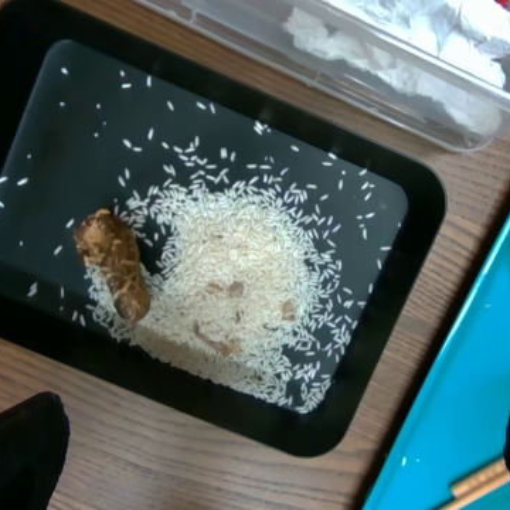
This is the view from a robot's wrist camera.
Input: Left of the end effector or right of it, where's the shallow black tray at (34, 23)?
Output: Left
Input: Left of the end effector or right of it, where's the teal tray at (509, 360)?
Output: Right
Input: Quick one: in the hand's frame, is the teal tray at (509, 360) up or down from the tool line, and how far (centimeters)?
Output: Down 12.7 centimeters
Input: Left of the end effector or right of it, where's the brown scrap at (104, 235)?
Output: Left
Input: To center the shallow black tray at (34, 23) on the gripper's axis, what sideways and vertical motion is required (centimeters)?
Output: Left 14.5 centimeters, up 7.7 centimeters
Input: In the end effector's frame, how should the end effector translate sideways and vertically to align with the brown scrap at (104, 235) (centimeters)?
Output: Left 10.8 centimeters, down 3.6 centimeters
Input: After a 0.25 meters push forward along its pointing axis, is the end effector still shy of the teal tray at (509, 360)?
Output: No
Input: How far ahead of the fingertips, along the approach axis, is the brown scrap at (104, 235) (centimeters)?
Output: 17.6 centimeters
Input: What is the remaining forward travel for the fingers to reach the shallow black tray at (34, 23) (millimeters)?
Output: 220 millimeters
